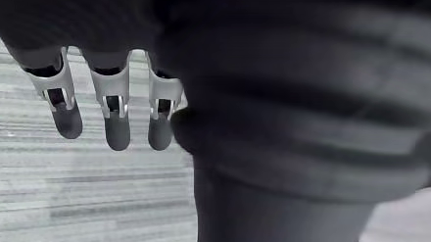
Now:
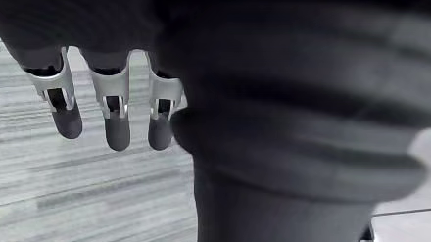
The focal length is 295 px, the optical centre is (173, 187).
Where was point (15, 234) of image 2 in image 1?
[24, 240]
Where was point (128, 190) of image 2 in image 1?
[138, 211]
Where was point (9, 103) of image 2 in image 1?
[39, 114]
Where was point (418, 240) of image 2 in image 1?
out of view
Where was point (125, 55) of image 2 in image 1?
on the gripper
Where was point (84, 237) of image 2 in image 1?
out of view
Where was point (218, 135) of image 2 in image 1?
on the gripper
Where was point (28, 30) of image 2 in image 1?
on the gripper
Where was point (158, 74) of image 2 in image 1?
on the gripper
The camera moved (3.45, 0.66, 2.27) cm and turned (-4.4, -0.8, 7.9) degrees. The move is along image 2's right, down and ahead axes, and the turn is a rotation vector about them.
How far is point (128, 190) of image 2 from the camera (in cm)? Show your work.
Match in image 1: (138, 211)
Lens distortion: small
With the camera's turn undone = (138, 211) rotated by (4.4, 0.8, -7.9) degrees = (144, 193)
Disparity in x = 144 − 128 = 16 px
Pixels from centre = 144 − 173 = -29 px
Depth = (focal length × move right − pixels from centre × move ahead) / disparity = (295 × 3.45 − (-29) × 2.27) / 16 = (1017.75 − (-65.83)) / 16 = 1083.58 / 16 = 67.7 cm
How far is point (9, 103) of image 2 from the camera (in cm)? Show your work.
Match in image 1: (39, 114)
Lens distortion: small
With the camera's turn undone = (39, 114) rotated by (4.4, 0.8, -7.9) degrees = (31, 109)
Disparity in x = 31 − 9 = 22 px
Pixels from centre = 31 − 173 = -142 px
Depth = (focal length × move right − pixels from centre × move ahead) / disparity = (295 × 3.45 − (-142) × 2.27) / 22 = (1017.75 − (-322.34)) / 22 = 1340.09 / 22 = 60.9 cm
